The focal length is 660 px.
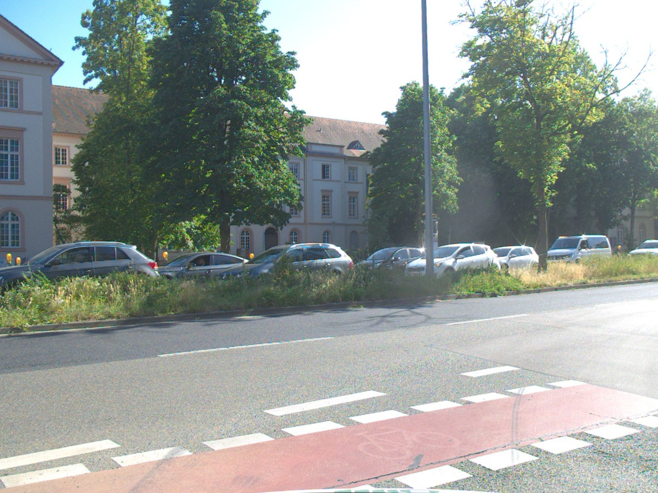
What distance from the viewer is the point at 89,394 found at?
6984mm

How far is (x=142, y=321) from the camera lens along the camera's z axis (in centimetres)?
1307

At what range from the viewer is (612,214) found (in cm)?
5771

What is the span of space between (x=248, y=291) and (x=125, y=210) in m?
28.5

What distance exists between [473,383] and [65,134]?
209ft

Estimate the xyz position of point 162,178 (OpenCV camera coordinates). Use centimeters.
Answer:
(-922, -360, 3714)

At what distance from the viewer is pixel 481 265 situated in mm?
24677

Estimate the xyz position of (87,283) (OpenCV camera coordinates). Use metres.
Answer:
(-4.85, 0.71, 13.53)

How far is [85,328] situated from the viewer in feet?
40.6

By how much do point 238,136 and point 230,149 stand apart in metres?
2.66

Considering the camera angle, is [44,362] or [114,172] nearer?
[44,362]

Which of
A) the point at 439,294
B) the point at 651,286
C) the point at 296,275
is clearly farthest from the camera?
the point at 651,286

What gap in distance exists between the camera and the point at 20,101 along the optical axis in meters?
40.2

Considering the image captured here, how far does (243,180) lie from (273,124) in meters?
5.32

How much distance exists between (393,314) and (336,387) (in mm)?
7938

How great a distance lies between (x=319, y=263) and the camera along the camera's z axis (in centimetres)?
1659

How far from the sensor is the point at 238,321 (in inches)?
536

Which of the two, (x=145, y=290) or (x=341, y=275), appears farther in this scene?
(x=341, y=275)

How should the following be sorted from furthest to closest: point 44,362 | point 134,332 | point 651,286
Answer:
point 651,286 → point 134,332 → point 44,362

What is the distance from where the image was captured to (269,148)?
3878cm

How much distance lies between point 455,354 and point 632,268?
19861 millimetres

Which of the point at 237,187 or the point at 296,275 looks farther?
the point at 237,187

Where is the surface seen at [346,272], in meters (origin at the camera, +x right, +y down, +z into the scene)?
(0.47, 0.69, 18.27)
